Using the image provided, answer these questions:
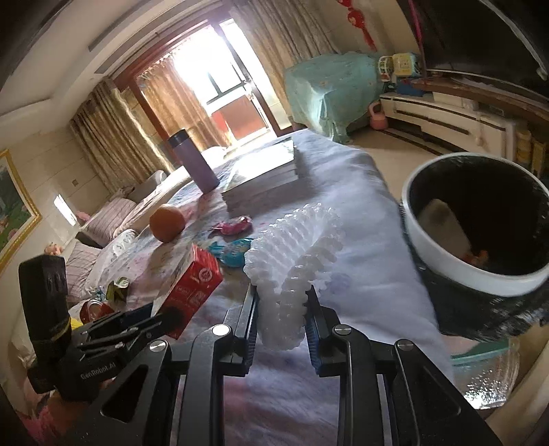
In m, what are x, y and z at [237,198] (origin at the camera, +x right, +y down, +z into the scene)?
(-0.078, -0.071, 0.392)

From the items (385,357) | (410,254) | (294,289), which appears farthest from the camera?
(410,254)

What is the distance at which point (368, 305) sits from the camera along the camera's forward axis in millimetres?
139

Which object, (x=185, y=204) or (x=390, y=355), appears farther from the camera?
(x=185, y=204)

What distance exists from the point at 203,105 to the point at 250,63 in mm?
1382

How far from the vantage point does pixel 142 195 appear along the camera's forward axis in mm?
2075

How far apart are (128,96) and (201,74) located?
1325 millimetres

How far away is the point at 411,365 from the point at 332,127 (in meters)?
1.75

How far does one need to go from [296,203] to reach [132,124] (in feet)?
8.57

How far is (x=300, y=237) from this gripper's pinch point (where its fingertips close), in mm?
39

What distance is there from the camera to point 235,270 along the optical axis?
246 mm

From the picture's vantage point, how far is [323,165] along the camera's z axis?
13.34 inches

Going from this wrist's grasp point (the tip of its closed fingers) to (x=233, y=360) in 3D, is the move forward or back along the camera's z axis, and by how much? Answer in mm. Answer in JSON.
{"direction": "back", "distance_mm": 64}

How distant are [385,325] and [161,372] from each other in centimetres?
13.4

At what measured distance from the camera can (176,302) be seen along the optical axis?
159 millimetres

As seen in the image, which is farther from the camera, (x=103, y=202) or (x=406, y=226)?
(x=103, y=202)

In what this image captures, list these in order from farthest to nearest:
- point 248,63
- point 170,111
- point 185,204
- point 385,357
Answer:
point 170,111, point 248,63, point 185,204, point 385,357

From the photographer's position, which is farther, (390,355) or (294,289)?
(294,289)

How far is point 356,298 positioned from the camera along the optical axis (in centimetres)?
14.8

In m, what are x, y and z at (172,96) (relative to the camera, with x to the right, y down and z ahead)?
(-1.721, -2.252, 2.547)

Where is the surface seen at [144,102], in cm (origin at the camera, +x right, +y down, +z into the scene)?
(-163.2, -161.5, 179.2)

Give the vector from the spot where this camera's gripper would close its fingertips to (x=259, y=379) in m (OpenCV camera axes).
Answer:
(-0.016, 0.075, 0.007)

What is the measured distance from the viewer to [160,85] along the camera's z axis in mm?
2377

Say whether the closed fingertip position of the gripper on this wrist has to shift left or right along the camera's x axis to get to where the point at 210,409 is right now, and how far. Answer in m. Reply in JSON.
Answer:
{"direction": "left", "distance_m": 0.019}

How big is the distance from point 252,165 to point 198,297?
0.33 metres

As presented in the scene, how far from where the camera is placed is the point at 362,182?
0.25 metres

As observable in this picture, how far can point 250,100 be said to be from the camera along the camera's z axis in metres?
2.90
